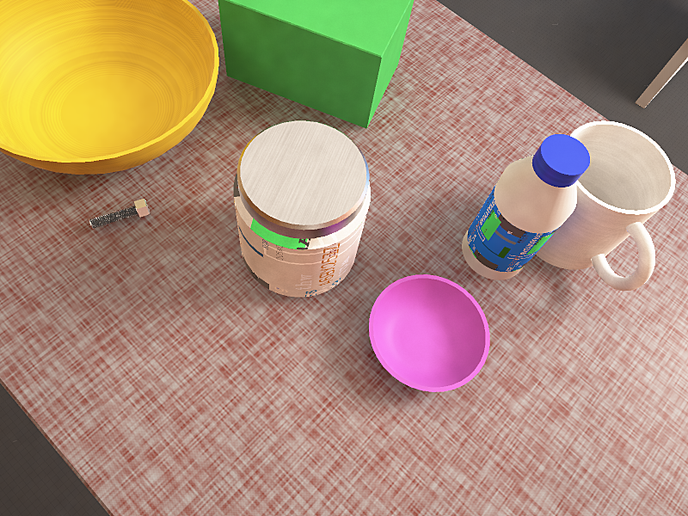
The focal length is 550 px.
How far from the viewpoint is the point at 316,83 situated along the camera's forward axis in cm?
45.8

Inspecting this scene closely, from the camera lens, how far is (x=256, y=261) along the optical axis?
37.0 cm

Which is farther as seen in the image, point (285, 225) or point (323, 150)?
point (323, 150)

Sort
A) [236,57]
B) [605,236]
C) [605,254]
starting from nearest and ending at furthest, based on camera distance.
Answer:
[605,236], [605,254], [236,57]

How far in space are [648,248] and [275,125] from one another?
25.7 centimetres

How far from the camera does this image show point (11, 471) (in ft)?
3.400

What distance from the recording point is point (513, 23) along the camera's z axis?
1.735m

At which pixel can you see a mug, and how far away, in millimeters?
(618,183), 435 millimeters

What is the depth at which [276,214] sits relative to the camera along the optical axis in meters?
0.319

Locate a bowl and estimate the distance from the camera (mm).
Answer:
(429, 333), 399 mm

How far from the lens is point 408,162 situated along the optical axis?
47.1 cm

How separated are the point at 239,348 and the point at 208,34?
0.246 metres

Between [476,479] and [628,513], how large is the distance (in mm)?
101

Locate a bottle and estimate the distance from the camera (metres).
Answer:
(525, 208), 0.349 metres

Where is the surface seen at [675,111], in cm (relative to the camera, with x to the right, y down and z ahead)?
(97.8, -43.2, 163.6)

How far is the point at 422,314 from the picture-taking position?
405mm

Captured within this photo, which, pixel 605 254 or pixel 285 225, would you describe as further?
pixel 605 254

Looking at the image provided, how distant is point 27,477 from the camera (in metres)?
1.034

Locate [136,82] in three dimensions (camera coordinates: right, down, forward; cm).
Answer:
(-17.8, -15.0, 47.5)

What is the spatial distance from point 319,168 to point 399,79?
21.8 cm
